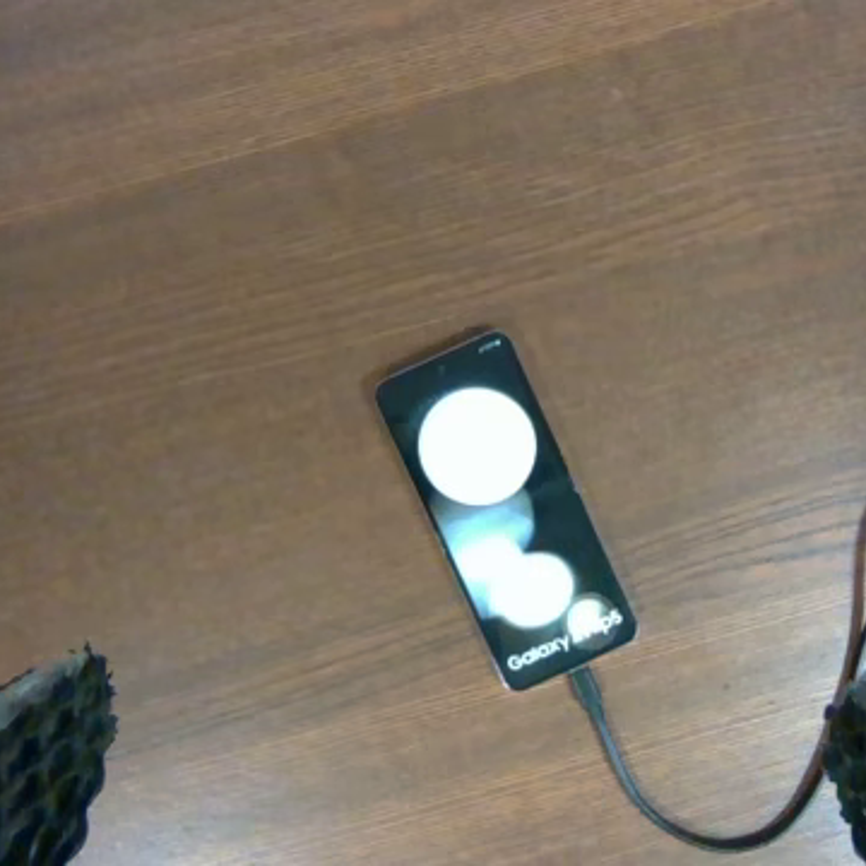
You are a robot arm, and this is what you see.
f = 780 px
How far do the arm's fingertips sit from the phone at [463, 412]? 11.2 in, roughly.
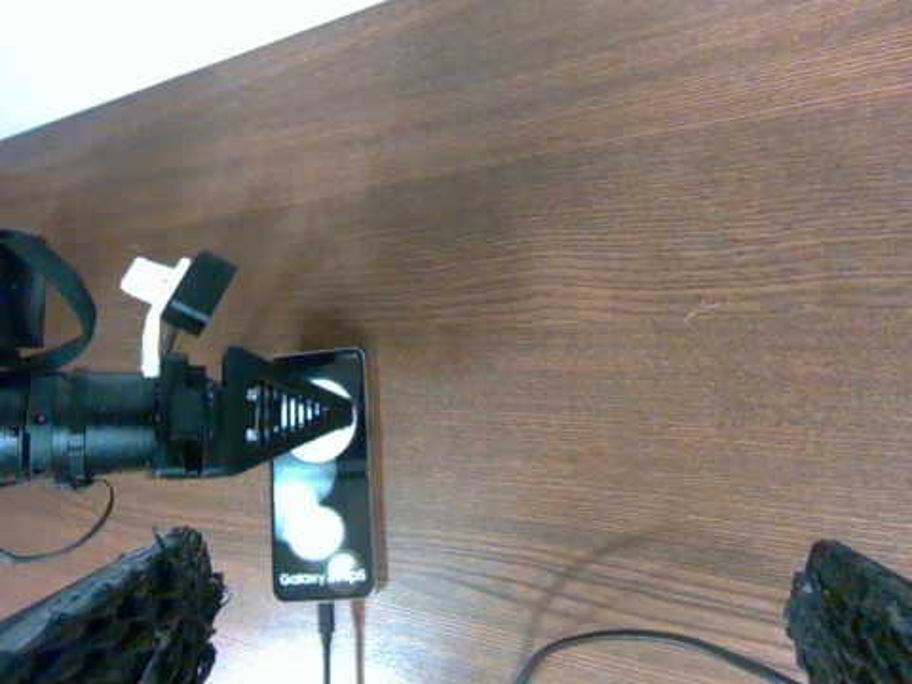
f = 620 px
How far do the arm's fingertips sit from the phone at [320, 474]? 14.2 in, roughly.
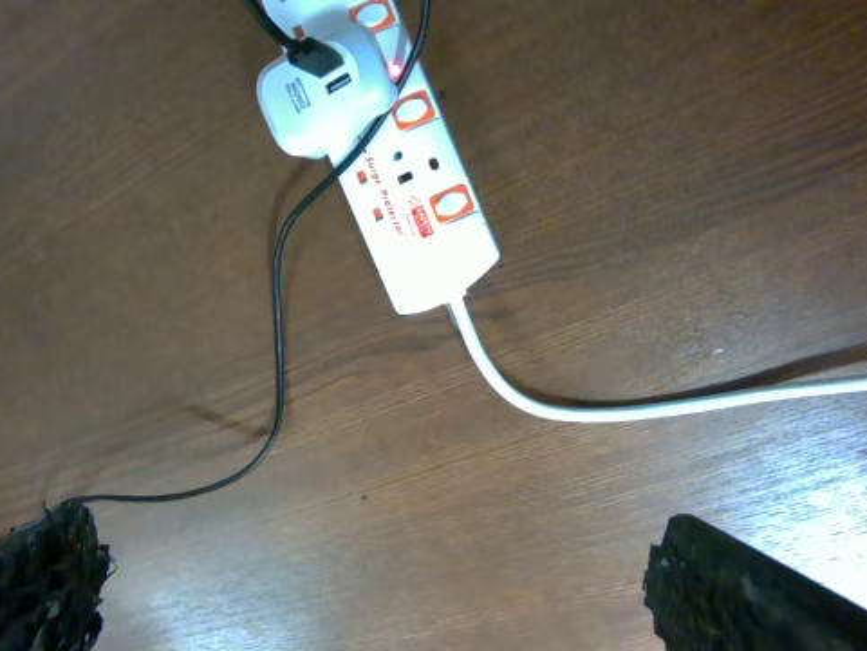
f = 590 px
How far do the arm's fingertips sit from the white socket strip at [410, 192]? 9.9 in, roughly.
